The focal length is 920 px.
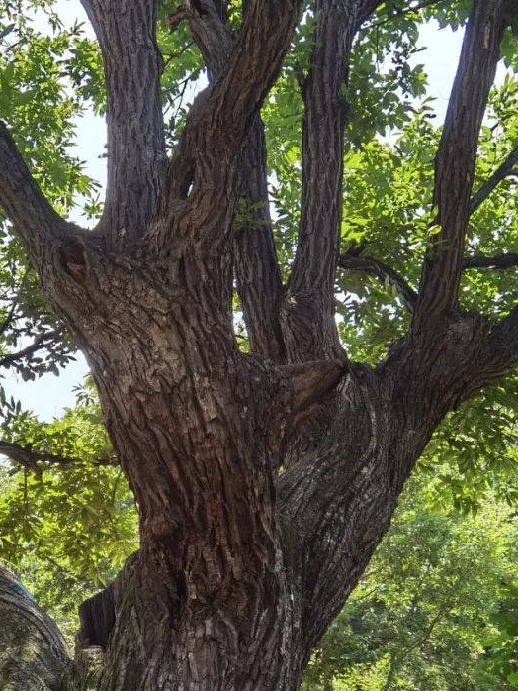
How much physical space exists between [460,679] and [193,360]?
1033 centimetres

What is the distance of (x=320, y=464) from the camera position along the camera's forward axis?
4782mm

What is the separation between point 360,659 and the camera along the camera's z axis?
1209 cm

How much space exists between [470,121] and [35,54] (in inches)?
183

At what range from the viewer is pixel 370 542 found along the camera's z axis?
4.79 metres

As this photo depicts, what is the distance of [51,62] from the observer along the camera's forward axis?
8581 mm

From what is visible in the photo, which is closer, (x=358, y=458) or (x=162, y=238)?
(x=162, y=238)

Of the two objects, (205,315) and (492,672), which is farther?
(492,672)

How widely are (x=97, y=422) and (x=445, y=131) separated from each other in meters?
4.63

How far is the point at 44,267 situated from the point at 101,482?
13.1 feet

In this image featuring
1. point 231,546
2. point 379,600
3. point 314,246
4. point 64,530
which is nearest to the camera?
point 231,546

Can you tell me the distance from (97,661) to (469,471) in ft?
12.8

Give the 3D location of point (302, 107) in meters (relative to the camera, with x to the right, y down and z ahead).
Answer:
(0.29, -1.66, 6.80)

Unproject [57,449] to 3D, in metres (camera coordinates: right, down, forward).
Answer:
(-1.70, 0.88, 7.60)

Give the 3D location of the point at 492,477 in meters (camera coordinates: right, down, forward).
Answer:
(2.19, 1.26, 8.75)

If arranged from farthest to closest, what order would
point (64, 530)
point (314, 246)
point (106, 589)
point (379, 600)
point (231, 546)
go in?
point (379, 600), point (64, 530), point (314, 246), point (106, 589), point (231, 546)

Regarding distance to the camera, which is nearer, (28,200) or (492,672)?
(28,200)

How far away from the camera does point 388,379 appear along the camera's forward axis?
5.35m

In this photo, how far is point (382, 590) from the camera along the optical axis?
41.7ft

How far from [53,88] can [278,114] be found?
8.43ft

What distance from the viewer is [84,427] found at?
8958 millimetres

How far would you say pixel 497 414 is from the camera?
23.2ft

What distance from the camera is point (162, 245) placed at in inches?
154
